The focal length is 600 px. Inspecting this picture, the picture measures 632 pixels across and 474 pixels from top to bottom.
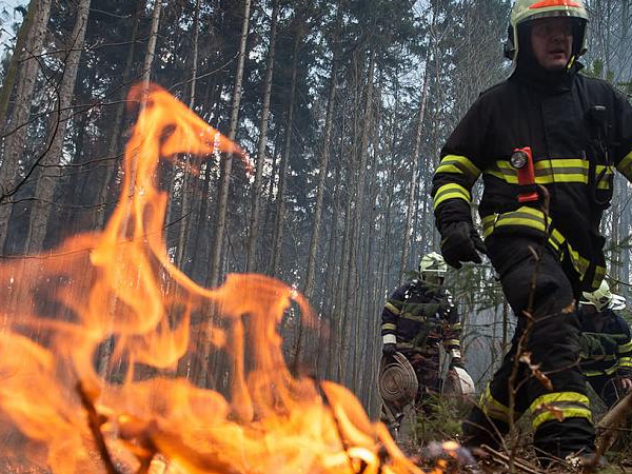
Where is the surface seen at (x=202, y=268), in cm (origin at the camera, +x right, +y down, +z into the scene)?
(-503, 149, 2728)

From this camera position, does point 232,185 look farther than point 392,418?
Yes

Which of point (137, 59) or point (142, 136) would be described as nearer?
point (142, 136)

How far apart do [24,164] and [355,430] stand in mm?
15092

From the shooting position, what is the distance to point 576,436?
9.55 ft

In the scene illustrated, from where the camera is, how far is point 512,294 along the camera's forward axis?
3521mm

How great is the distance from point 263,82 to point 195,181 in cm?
440

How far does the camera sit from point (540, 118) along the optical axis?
161 inches

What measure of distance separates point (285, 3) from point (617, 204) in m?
13.6

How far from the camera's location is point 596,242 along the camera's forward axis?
3.84 metres

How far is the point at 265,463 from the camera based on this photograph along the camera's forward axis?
1934mm

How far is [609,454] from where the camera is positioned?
356cm

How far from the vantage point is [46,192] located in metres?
12.9

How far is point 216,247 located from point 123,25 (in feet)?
35.0

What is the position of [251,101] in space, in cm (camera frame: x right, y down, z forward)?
(-253, -527, 2473)

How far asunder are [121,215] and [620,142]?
127 inches

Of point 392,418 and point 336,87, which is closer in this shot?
point 392,418

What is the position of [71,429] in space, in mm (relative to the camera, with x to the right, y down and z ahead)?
(-897, 713, 2202)

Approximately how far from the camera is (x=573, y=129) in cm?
400

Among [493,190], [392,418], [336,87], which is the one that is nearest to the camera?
[493,190]

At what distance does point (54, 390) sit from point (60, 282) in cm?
1699

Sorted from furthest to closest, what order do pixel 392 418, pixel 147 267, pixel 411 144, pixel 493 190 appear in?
pixel 411 144 > pixel 392 418 > pixel 493 190 > pixel 147 267

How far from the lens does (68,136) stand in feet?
70.9
